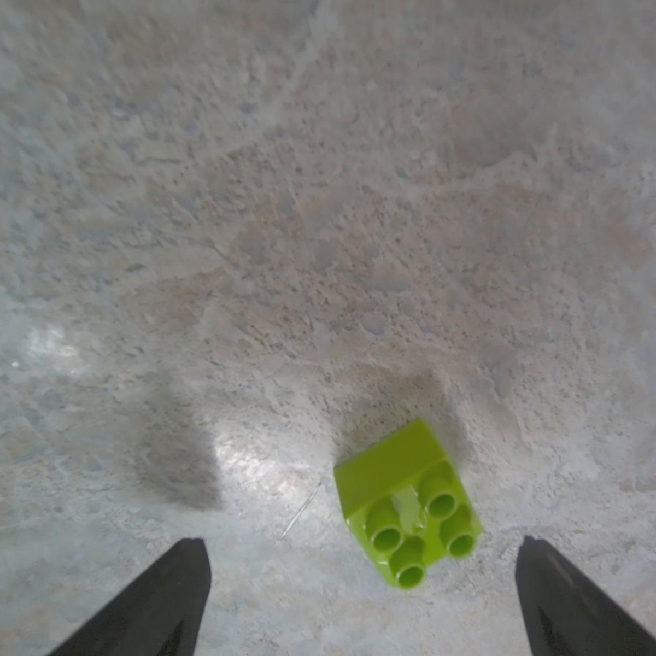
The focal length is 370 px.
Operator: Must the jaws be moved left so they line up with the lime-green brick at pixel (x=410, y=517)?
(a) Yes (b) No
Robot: (b)
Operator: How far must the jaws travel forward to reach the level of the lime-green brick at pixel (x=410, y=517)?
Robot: 0.005 m
